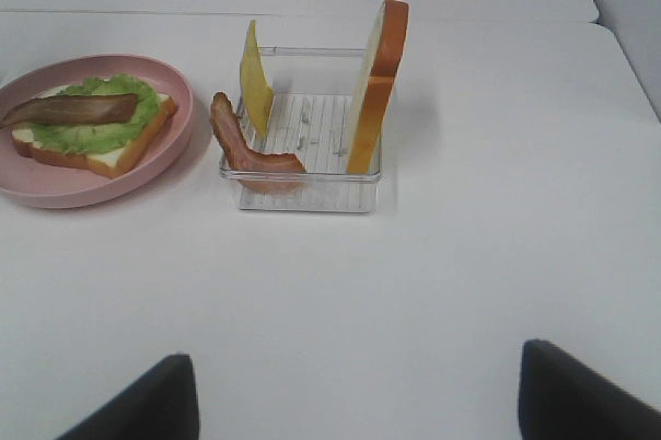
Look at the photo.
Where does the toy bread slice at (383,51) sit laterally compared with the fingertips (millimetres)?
right 32
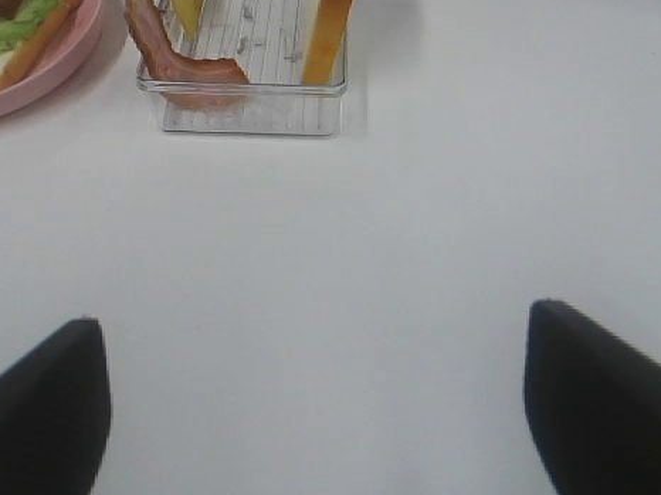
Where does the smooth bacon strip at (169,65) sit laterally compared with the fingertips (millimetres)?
left 80
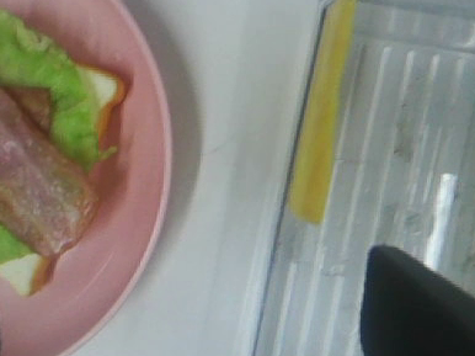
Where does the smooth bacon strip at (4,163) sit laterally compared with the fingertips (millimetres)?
left 69
